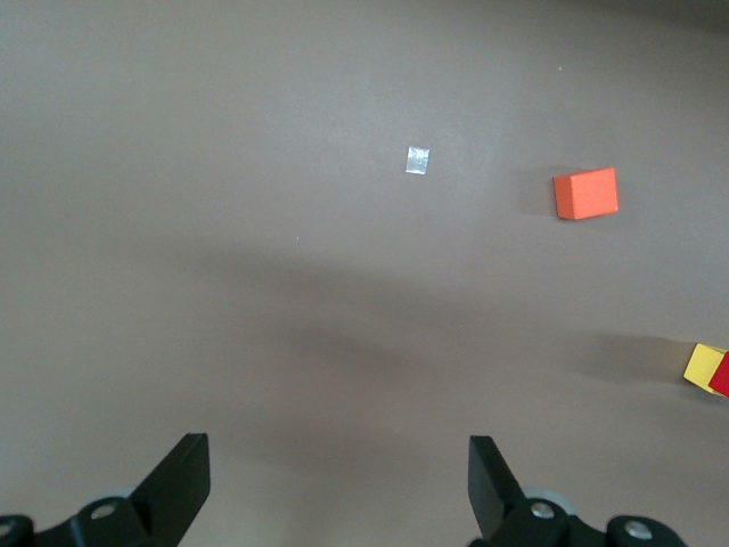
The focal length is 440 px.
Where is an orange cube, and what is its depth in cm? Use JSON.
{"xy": [586, 193], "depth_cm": 48.5}
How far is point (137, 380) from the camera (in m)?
0.583
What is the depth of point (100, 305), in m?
0.564
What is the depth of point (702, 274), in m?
0.550
